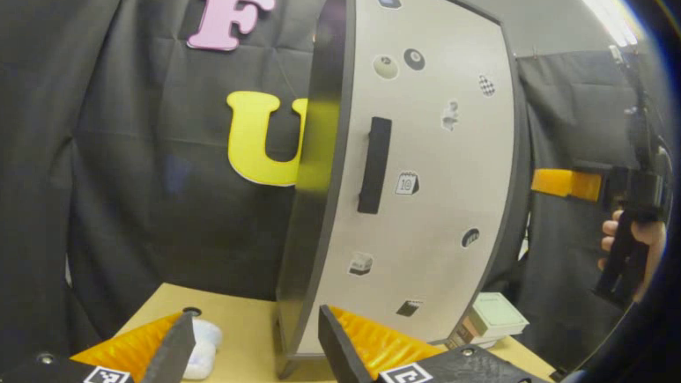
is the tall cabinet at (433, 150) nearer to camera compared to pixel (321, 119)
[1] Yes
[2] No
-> 1
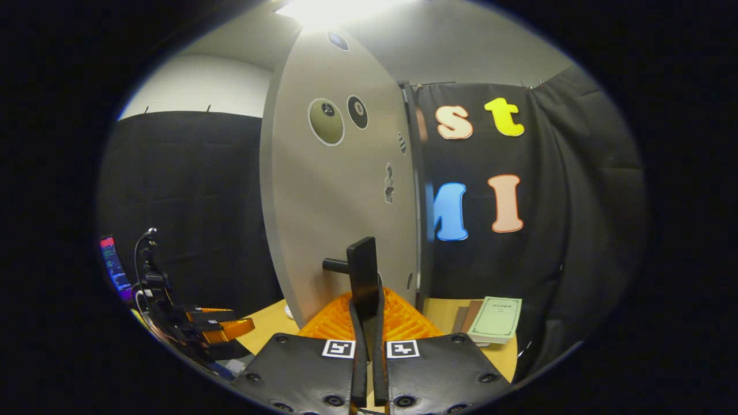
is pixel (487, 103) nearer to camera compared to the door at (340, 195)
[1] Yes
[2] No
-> 2
